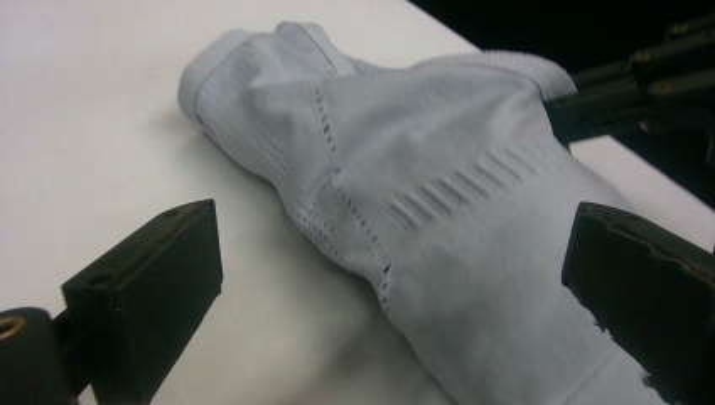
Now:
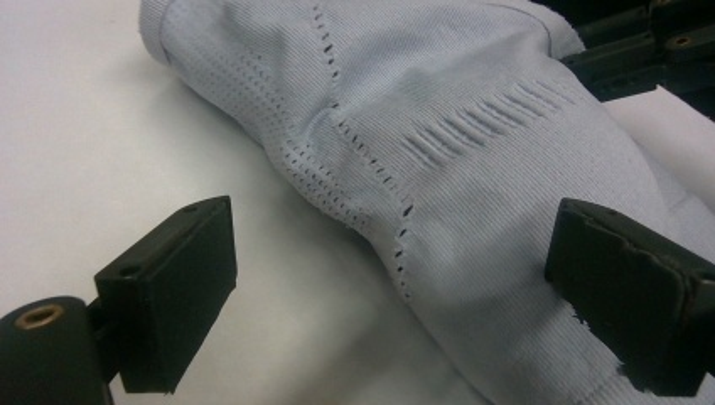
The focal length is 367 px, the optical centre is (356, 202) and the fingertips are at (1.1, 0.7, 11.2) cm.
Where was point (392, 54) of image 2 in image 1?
[384, 123]
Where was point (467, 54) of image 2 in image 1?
[452, 118]
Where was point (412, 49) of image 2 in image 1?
[403, 116]
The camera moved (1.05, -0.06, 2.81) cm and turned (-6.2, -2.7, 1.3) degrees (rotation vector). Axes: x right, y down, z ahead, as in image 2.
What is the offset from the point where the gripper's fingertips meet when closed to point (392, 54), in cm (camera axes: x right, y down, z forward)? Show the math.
Same point in image 1: (384, 123)
Lens distortion: small
Corrected for the turn = (384, 123) rotated by (6.2, 2.7, -1.3) degrees = (400, 79)
Parallax in y = 79 - 54 = 25 px
Pixels from centre = 79 - 202 = -123 px
Depth = (focal length × move down - pixels from centre × move ahead) / parallax = (367 × (-0.06) - (-123) × 2.81) / 25 = (-22.02 - (-345.63)) / 25 = 323.61 / 25 = 12.9 cm
Right of the camera = (x - centre x) × depth / focal length = (392 - 356) × 12.9 / 367 = 1.3 cm
Down from the camera = (y - centre y) × depth / focal length = (54 - 202) × 12.9 / 367 = -5.2 cm
From the fingertips = (right, down, depth) - fingertips = (1.3, -5.2, 12.9) - (1.1, 0.7, 11.2) = (0.2, -5.9, 1.7) cm
Between the fingers? no
